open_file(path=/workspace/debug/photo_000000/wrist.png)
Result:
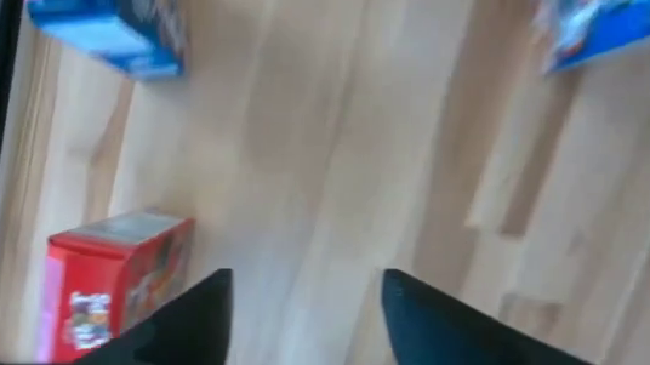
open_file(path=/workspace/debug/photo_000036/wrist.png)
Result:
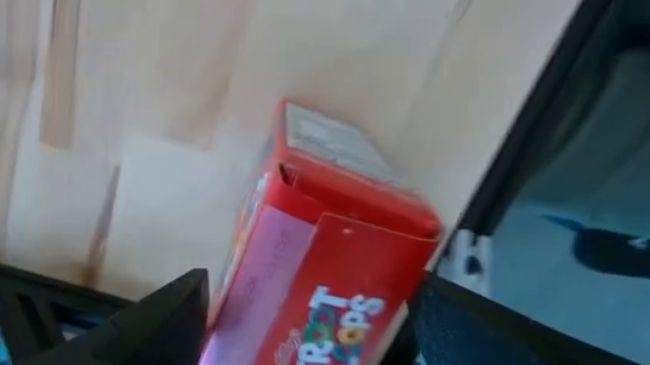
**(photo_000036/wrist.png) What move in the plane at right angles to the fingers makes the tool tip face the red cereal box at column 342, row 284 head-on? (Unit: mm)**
right 6 and up 8

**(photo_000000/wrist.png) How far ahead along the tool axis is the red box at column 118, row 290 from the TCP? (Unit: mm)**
66

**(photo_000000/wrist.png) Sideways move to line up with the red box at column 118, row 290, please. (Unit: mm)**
left 86

